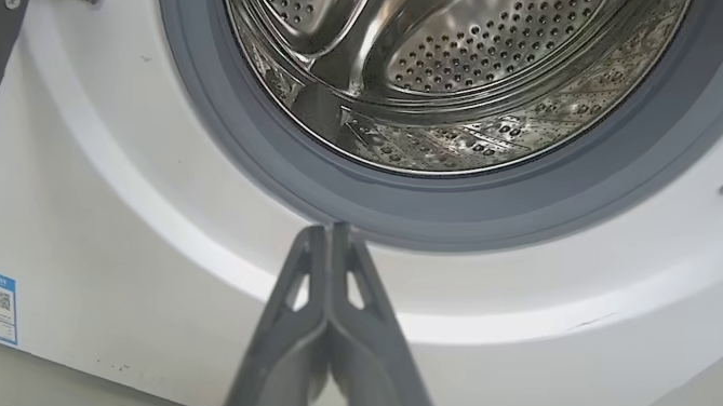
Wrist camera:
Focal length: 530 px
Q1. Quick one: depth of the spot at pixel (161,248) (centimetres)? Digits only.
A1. 38.9

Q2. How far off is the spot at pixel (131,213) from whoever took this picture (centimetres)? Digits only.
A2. 37.1

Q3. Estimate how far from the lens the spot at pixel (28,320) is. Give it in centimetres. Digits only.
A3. 46.9

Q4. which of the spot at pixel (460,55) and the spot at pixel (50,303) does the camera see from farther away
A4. spot at pixel (460,55)

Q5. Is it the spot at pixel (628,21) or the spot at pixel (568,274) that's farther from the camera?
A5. spot at pixel (628,21)

